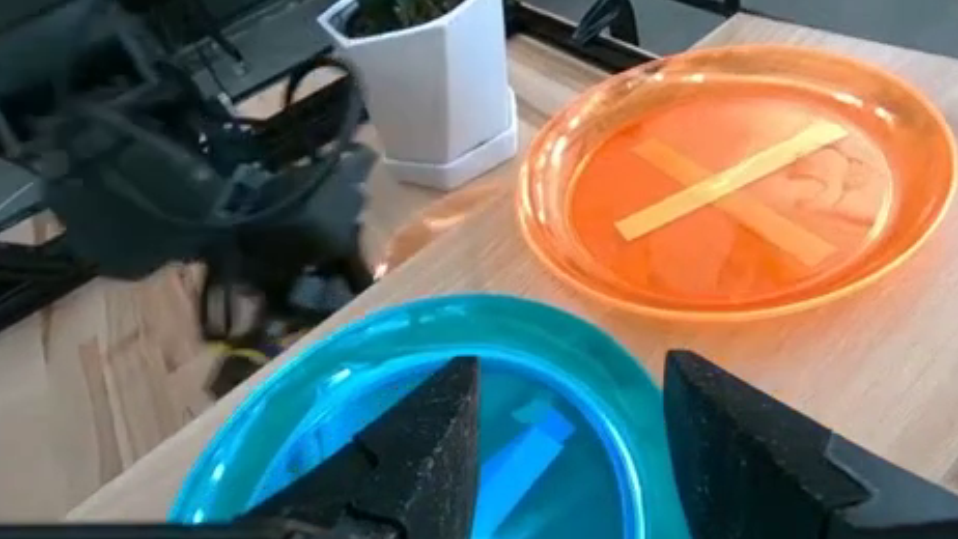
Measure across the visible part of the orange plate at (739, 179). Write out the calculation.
Actual size ≈ 15.5 cm
Opposite edges: (519, 182), (954, 182)
Size in pixels = 954 - 519 = 435 px
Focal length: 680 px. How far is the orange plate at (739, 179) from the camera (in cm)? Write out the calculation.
Depth = focal length × actual size / size in pixels = 680 × 15.5 / 435 = 24.2 cm
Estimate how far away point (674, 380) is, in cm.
9.7
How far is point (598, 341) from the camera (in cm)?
21.0
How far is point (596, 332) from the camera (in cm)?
21.1
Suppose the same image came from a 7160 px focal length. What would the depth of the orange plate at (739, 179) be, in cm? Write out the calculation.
Depth = focal length × actual size / size in pixels = 7160 × 15.5 / 435 = 255.1 cm
